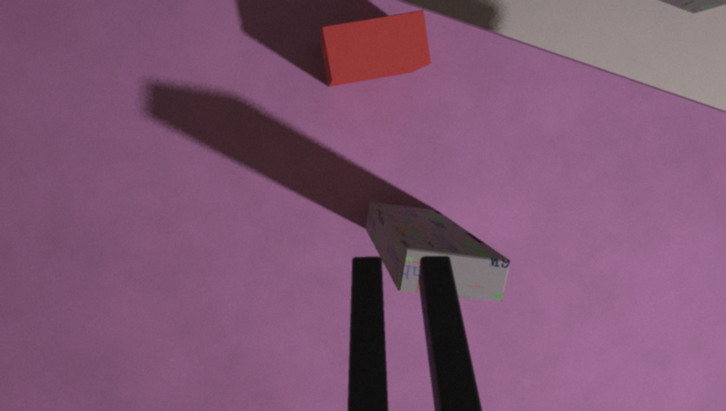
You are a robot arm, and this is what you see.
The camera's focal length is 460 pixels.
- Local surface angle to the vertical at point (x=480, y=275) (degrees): 90°
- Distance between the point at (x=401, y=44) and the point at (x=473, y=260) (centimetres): 14.5 centimetres
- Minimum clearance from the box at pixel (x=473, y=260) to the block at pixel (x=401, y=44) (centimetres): 9.1 centimetres
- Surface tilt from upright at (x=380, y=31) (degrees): 90°
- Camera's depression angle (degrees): 78°
